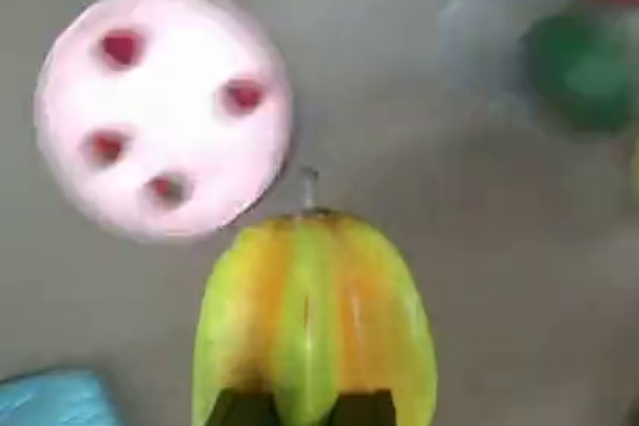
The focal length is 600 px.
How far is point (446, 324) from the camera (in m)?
0.555
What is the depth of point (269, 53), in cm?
48.9
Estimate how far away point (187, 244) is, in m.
0.542
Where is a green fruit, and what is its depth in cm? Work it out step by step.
Location: (578, 59)
Opposite edges: (567, 13), (591, 129)
Apparent size = √((591 − 567)² + (129 − 13)²) = 118 px
Physical size ≈ 8.2 cm
Distance = focal length × physical size ÷ apparent size = 600 × 8.2 ÷ 118 = 41.7 cm
